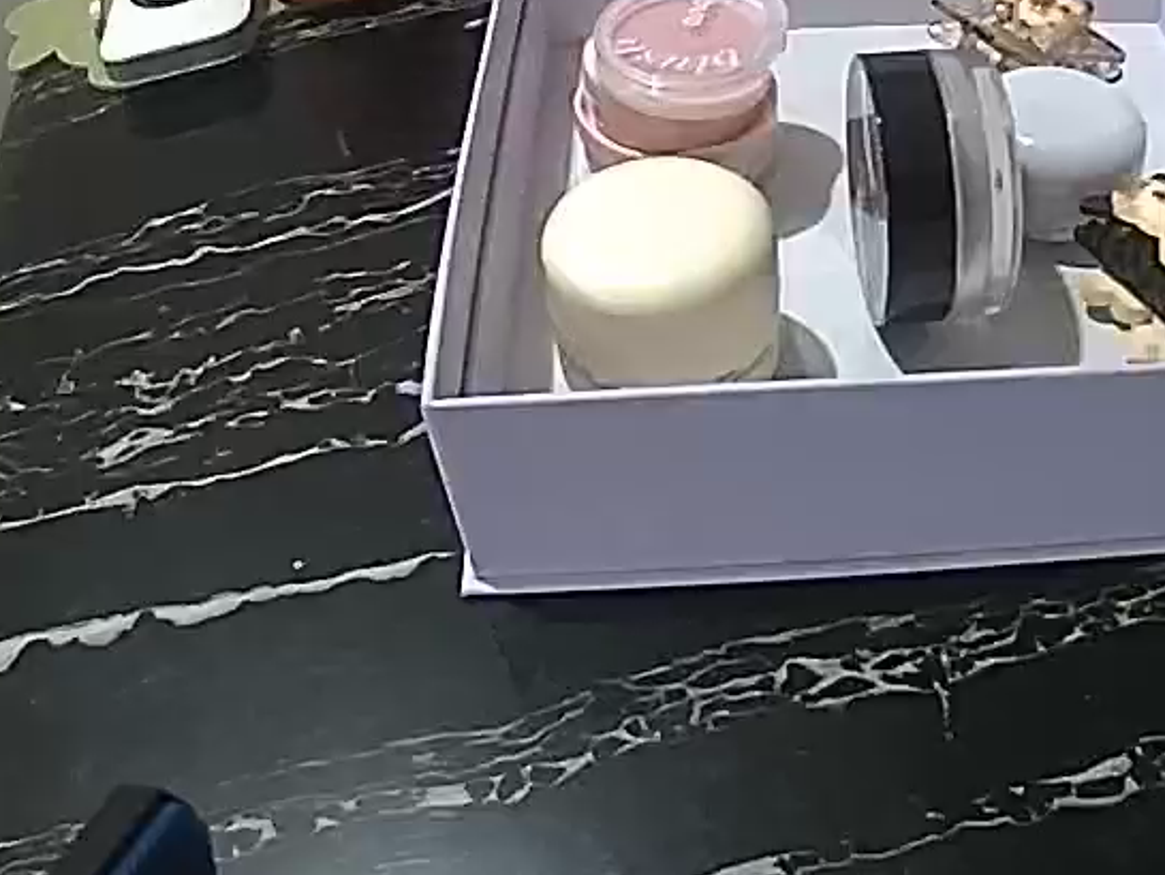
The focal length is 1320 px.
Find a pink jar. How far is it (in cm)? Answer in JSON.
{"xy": [682, 52], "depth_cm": 33.9}
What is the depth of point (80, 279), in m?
0.372
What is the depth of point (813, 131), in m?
0.394
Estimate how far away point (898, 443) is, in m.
0.257
